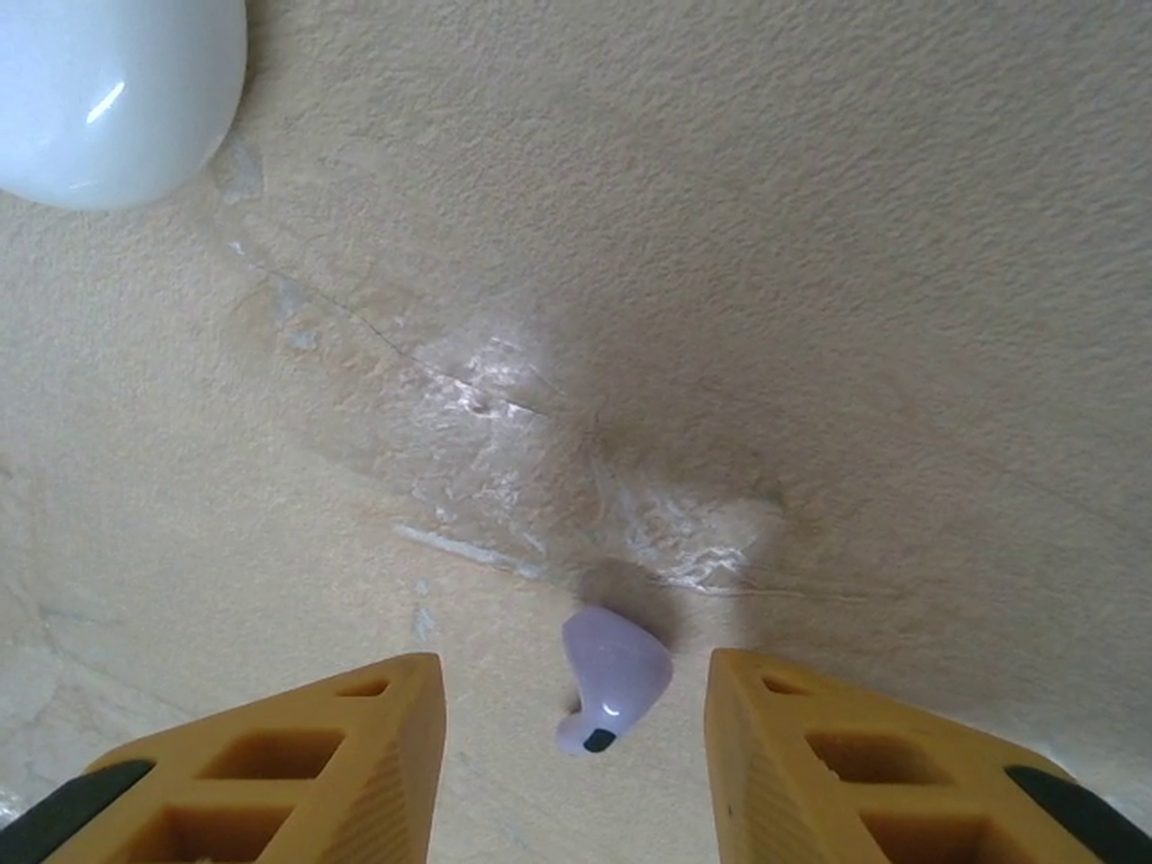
Width across the purple earbud, please. In inches, please.
0.5 inches
The purple earbud and the white case: which is further from the camera?
a) the white case b) the purple earbud
b)
Give the 3D distance separating the purple earbud seen at x=607, y=681 and the white case seen at x=108, y=81.
a) 2.3 inches b) 3.5 inches c) 5.5 inches
b)
